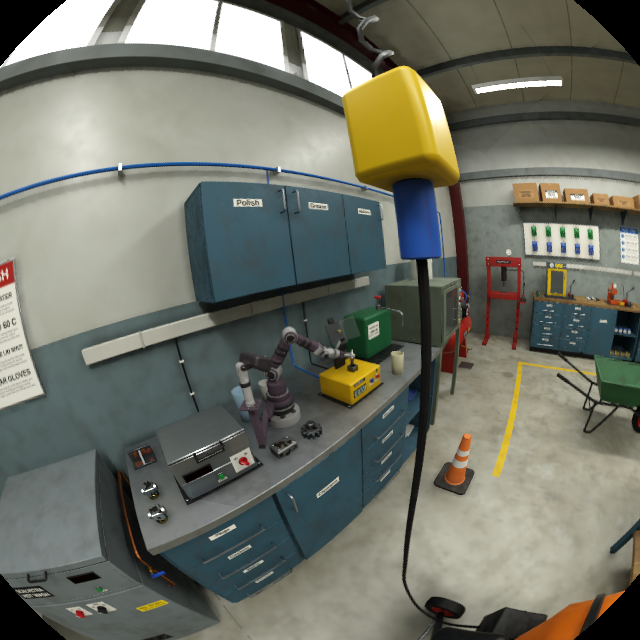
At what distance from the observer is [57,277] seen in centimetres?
60.8

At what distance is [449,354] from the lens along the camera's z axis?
2.912 meters

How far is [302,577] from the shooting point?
0.846m

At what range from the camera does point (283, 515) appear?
2.567 ft

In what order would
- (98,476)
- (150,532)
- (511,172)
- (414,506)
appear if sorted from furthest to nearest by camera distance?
(511,172) → (98,476) → (150,532) → (414,506)

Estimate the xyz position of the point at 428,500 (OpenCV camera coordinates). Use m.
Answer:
(0.757, 1.260, 1.276)

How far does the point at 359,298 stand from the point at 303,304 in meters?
0.624

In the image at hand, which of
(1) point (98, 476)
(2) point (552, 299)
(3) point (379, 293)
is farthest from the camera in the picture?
(2) point (552, 299)

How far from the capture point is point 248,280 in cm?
99.5

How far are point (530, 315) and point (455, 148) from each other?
3.421 meters

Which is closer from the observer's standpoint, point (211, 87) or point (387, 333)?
point (211, 87)

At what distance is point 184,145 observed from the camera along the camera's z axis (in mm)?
916

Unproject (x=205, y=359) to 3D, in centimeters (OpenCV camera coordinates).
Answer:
(-59.3, 20.4, 116.9)

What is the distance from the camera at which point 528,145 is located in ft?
7.789

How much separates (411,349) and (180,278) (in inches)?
62.15

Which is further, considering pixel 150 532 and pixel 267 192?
pixel 267 192

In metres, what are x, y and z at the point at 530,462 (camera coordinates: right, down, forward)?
(1.711, 1.158, 1.232)

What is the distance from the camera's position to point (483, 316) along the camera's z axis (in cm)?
401.1

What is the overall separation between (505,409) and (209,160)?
326.0 centimetres

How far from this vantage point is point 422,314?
23.9cm

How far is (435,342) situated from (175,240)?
196.7 centimetres

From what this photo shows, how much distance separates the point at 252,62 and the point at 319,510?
8.570 feet
